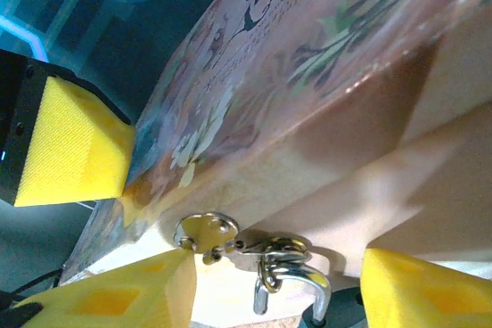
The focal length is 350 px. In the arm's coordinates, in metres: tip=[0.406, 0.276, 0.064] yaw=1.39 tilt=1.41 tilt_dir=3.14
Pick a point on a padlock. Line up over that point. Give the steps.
Padlock: at (335, 325)
Going straight down, the gripper lands at: (277, 265)
Error right in the picture: about -0.011 m (as if seen from straight overhead; perspective puts the point's pixel right of the landing spot)
Error up in the picture: about -0.003 m
Picture right, in the arm's axes = (cos(yaw), sin(yaw)) = (cos(1.39), sin(1.39)) = (0.180, 0.984)
Picture up, in the arm's axes = (-sin(yaw), cos(yaw)) = (-0.984, 0.180)
Move = error right * picture right + error up * picture up = -0.011 * (0.180, 0.984) + (-0.003) * (-0.984, 0.180) = (0.001, -0.011) m
Goal = tip + move = (0.406, 0.276) + (0.001, -0.011) = (0.407, 0.265) m
Distance to move = sqrt(0.001^2 + (-0.011)^2) = 0.011 m
Lined up already (within 0.02 m)? 0.011 < 0.02, so yes
